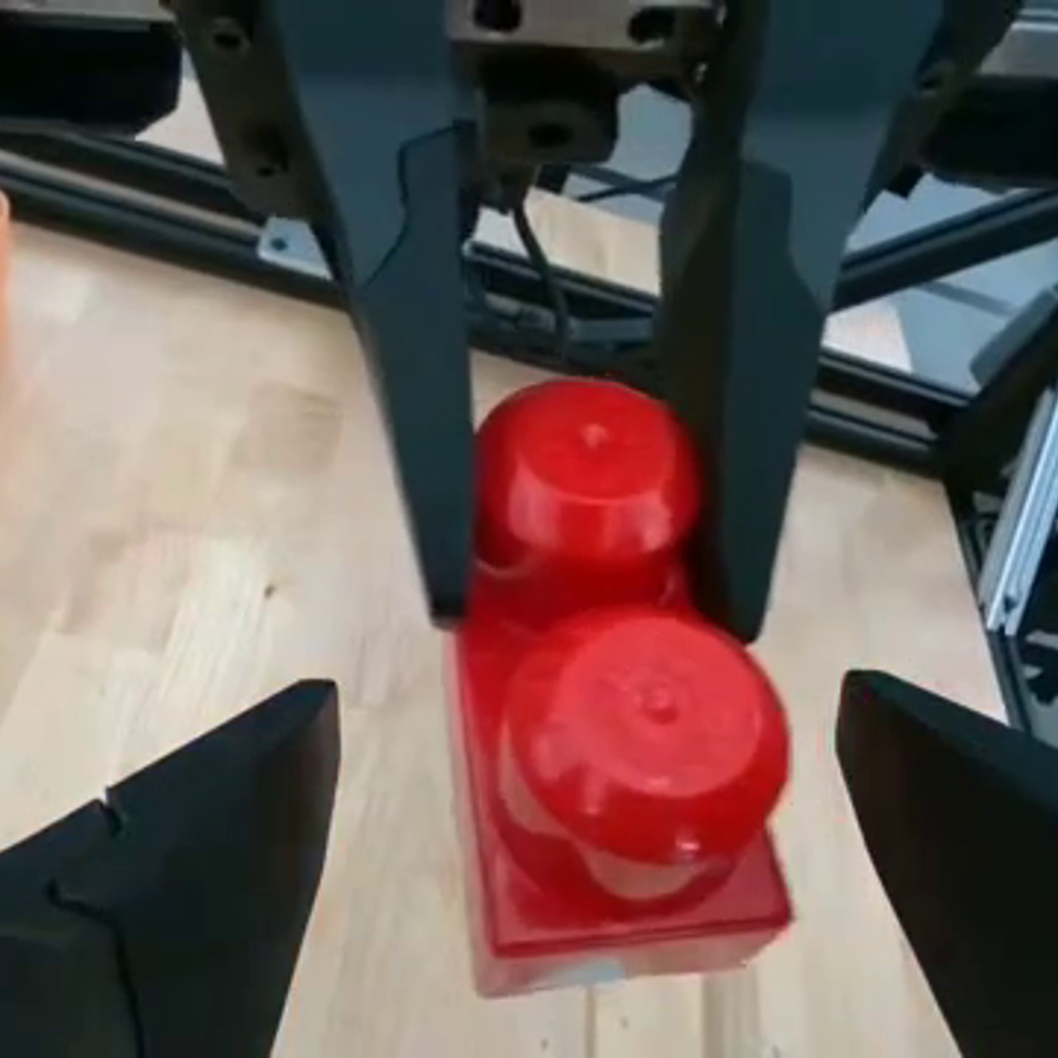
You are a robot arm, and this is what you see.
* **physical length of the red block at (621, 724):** 6.4cm.
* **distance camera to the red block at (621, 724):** 8.6cm.
